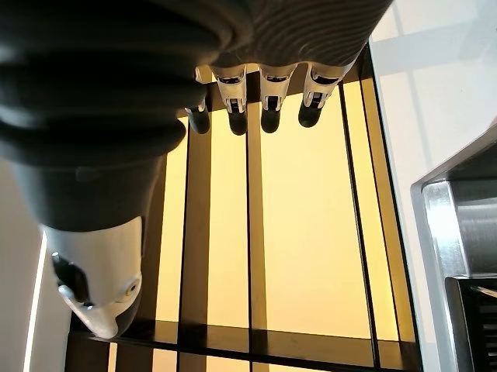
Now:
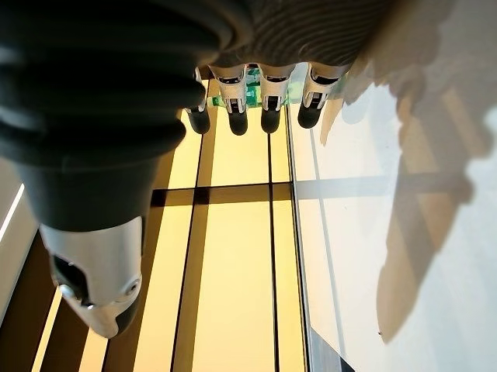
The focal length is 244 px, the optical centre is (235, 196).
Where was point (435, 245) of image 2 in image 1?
out of view
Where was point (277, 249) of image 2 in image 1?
[351, 130]
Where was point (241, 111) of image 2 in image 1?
on the gripper
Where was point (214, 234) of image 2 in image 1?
hidden
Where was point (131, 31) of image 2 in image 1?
on the gripper
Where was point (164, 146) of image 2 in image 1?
on the gripper
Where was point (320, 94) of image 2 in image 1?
on the gripper
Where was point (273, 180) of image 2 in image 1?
hidden
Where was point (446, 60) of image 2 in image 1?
out of view
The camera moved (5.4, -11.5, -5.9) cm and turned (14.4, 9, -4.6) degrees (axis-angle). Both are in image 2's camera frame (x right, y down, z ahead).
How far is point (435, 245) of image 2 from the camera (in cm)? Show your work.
Same point in image 1: out of view, so can't triangulate
Depth by eye ≈ 6.5 cm
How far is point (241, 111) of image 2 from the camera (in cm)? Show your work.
Same point in image 1: it moves with the camera, so can't triangulate
Depth by eye ≈ 14.4 cm
